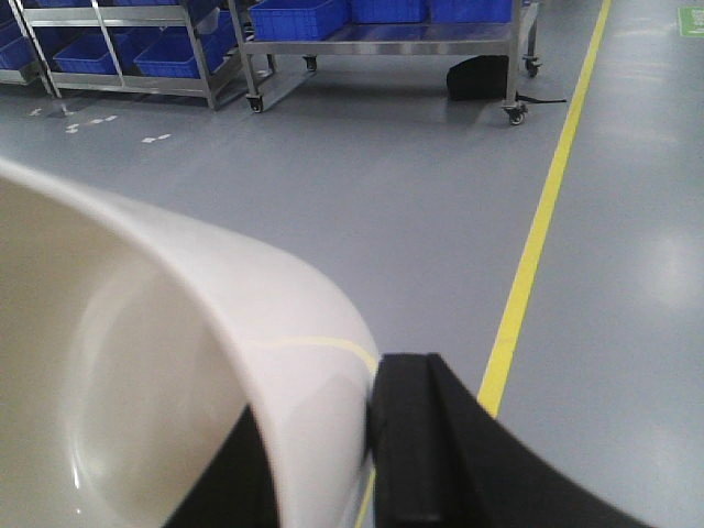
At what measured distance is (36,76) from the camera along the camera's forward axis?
3563 mm

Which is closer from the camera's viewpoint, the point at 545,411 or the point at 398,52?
the point at 545,411

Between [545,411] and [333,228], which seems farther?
[333,228]

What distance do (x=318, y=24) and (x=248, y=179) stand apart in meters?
0.921

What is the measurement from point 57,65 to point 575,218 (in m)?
3.249

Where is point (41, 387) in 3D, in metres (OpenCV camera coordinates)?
(-0.088, 0.041, 0.156)

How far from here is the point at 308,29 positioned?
2.742 m

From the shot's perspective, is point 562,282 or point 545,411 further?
point 562,282

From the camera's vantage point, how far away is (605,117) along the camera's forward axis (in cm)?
253.0

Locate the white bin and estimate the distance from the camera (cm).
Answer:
[166,364], 15.9 cm

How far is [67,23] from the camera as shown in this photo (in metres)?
3.205

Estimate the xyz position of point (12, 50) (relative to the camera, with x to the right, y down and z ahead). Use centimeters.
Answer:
(-211.9, -122.1, 342.0)

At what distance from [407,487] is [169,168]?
2.667 metres

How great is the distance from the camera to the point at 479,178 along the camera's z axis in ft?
7.214

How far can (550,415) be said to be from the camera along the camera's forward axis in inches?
50.42

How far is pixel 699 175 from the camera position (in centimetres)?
204.5

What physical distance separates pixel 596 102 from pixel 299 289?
2905 millimetres

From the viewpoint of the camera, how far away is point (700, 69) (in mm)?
2844
